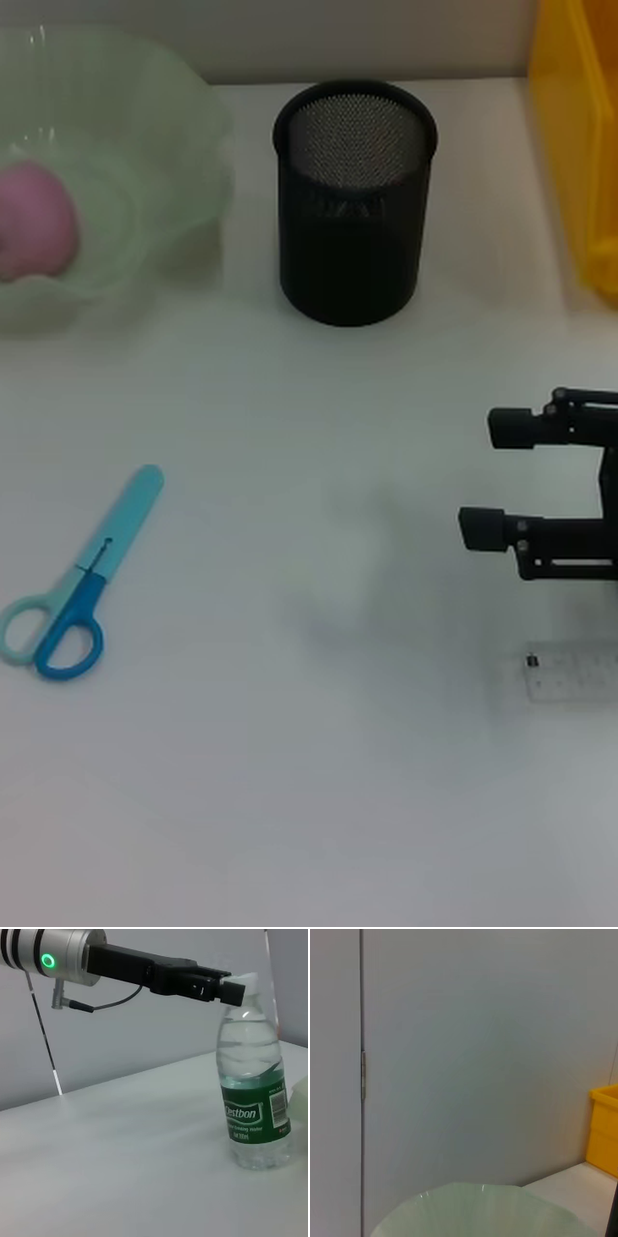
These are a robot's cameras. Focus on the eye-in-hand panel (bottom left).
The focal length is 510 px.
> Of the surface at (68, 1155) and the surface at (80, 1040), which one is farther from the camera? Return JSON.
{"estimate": "surface at (80, 1040)"}
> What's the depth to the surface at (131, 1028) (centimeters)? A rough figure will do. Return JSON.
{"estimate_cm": 86}
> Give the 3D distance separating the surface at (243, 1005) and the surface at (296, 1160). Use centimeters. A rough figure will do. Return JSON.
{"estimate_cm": 16}
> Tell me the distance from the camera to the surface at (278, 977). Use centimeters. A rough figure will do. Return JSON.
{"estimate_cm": 87}
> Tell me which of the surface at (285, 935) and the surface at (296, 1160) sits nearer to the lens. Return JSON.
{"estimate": "surface at (296, 1160)"}
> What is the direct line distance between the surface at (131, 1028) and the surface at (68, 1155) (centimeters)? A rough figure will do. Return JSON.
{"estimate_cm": 32}
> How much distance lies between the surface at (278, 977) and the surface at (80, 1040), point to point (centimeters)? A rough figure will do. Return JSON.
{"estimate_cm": 36}
